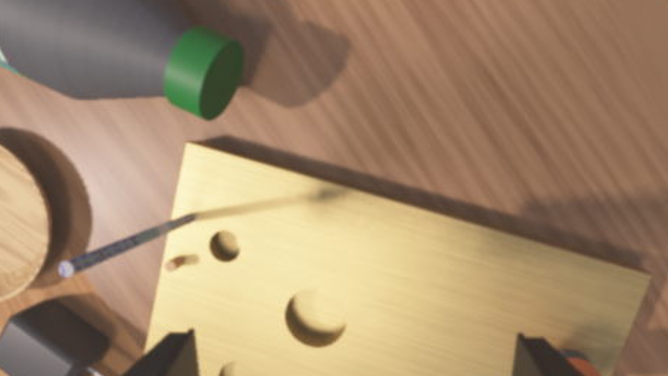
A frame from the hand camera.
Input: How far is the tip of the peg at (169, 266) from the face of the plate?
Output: 0.8 centimetres
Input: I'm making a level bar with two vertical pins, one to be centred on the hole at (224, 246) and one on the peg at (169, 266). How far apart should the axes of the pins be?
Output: 2.1 centimetres
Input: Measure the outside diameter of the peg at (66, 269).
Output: 0.4 centimetres
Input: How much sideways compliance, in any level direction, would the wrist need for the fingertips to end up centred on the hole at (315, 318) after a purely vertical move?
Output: 3.4 centimetres
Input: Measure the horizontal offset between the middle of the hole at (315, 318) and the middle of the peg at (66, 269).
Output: 6.5 centimetres
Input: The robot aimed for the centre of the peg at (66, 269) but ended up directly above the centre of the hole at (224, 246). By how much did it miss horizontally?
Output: 1.8 centimetres
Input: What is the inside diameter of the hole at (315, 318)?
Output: 2.6 centimetres
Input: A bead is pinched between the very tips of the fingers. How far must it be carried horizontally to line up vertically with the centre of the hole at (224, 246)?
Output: 6.2 centimetres
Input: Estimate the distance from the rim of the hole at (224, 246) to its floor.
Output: 0.9 centimetres
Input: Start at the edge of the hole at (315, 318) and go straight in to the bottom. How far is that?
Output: 1.1 centimetres
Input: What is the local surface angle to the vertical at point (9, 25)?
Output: 70°
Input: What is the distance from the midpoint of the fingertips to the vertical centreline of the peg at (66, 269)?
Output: 7.8 centimetres
